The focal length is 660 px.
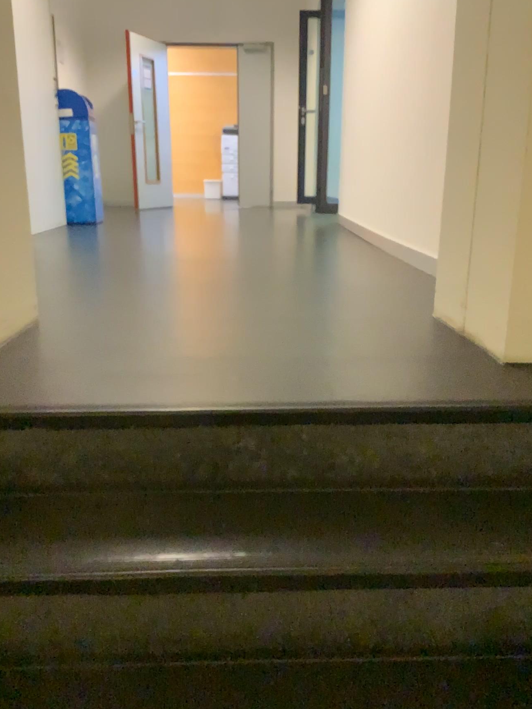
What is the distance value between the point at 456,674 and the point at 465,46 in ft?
4.96

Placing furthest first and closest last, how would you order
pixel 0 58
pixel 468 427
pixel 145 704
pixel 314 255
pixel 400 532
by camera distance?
pixel 314 255 > pixel 0 58 > pixel 468 427 > pixel 400 532 > pixel 145 704

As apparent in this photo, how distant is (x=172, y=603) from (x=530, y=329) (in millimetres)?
971

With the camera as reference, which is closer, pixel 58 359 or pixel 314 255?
pixel 58 359

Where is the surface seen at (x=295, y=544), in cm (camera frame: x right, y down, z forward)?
(5, 32, 111)

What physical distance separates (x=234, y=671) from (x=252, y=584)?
0.15 metres

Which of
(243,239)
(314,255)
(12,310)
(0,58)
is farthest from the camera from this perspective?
(243,239)

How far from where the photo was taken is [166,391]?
53.0 inches

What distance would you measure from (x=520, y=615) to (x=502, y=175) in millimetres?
970

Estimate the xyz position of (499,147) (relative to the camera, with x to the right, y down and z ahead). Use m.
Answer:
(0.55, -0.49, 1.56)

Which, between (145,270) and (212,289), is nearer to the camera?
(212,289)

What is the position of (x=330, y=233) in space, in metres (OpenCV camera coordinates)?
(0.44, -0.84, 4.61)

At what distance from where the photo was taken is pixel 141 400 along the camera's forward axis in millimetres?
1285

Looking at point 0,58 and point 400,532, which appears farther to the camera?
point 0,58

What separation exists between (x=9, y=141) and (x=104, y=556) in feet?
3.55

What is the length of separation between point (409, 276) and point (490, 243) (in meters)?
1.25

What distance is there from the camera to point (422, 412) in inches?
49.3

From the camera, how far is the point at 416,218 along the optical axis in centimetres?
313

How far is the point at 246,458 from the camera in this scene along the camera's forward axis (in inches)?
50.2

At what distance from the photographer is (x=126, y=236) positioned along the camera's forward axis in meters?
4.19

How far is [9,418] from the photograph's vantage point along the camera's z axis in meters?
1.24

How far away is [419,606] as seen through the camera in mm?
1063

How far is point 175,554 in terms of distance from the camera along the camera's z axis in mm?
1077
